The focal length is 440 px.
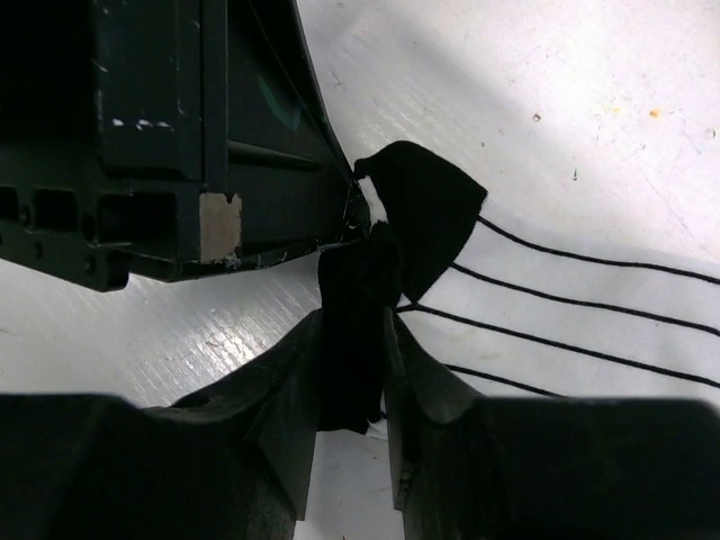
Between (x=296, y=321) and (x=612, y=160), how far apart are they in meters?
0.130

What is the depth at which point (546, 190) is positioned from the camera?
161 millimetres

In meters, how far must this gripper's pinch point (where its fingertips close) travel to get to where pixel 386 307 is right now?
0.013

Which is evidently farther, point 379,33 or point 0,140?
point 379,33

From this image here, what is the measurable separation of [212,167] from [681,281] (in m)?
0.162

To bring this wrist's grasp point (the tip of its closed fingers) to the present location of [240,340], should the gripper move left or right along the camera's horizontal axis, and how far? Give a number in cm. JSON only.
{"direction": "left", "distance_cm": 4.1}

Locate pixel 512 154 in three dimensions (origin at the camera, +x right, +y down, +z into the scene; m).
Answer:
(0.053, -0.042, 0.163)

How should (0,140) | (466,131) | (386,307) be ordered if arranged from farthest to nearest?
(466,131), (386,307), (0,140)

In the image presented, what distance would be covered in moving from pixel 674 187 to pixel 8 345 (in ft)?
0.821

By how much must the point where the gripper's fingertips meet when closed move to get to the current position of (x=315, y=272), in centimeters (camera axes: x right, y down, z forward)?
(-1.4, -1.7, 1.1)

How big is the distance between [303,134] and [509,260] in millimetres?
86

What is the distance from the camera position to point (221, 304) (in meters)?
0.160

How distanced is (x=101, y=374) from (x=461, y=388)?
0.448 ft

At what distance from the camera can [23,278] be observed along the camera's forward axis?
0.163 meters

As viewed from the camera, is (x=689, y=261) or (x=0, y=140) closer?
(x=0, y=140)

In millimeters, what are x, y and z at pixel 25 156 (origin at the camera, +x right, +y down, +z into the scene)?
(-50, -16, 63)

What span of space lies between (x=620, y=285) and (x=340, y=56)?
0.134 m

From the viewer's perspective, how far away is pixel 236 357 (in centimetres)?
15.7

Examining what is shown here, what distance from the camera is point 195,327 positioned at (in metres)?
0.159

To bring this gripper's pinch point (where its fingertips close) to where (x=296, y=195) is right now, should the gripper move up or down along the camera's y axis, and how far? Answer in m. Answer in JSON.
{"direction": "up", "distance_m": 0.037}

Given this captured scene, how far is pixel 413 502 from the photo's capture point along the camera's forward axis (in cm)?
6.4

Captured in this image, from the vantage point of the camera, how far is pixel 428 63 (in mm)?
169

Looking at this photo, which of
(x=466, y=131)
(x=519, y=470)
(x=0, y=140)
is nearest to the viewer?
(x=519, y=470)

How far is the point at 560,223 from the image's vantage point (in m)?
0.159

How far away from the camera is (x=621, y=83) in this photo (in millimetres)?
165

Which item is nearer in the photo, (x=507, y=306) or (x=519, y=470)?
(x=519, y=470)

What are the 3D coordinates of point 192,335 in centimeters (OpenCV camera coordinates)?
(-6.3, 2.4, 15.8)
